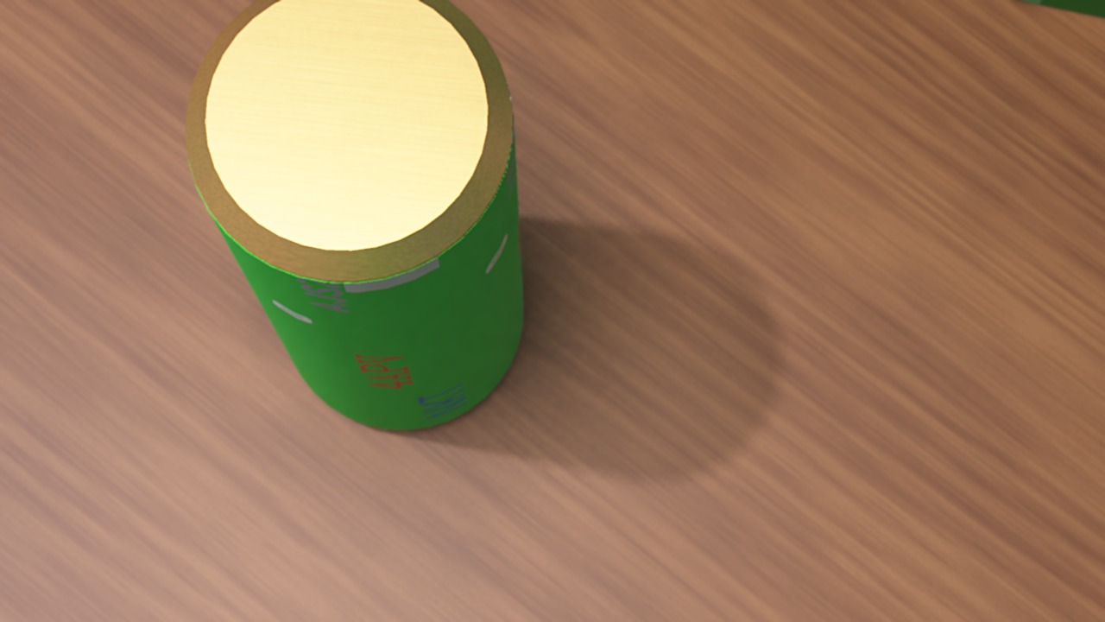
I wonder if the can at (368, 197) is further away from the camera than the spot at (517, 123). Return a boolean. false
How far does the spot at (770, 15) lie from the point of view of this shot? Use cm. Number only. 47.2
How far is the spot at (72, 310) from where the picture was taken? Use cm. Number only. 45.5
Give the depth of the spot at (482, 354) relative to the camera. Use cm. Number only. 40.7
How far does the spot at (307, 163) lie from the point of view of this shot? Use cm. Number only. 32.3
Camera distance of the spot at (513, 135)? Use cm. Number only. 33.0
